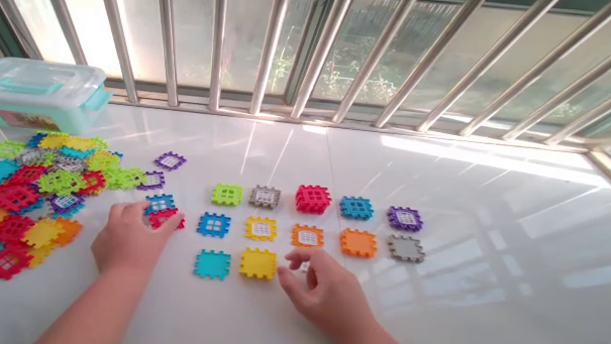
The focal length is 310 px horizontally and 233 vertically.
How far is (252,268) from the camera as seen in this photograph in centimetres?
45.7

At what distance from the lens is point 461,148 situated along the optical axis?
91.0 centimetres

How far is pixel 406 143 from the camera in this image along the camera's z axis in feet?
2.851

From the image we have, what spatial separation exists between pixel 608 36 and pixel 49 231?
50.11 inches

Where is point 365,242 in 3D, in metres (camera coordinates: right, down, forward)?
(0.088, 0.148, 0.553)

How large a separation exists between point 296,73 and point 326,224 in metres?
0.440

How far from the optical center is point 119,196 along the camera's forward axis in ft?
1.619

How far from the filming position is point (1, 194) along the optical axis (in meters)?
0.412

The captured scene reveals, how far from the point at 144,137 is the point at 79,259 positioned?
1.340 feet

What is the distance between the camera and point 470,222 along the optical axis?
4.319 ft

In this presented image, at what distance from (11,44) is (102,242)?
0.687m

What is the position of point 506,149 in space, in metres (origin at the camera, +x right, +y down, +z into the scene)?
(0.485, -0.080, 0.941)

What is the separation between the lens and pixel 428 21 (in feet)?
2.290

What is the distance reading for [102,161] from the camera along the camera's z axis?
52.2 centimetres

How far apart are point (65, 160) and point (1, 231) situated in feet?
0.611

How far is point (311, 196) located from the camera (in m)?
0.565

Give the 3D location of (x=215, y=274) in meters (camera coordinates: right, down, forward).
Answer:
(-0.134, 0.199, 0.454)

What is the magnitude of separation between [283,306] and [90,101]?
0.579m
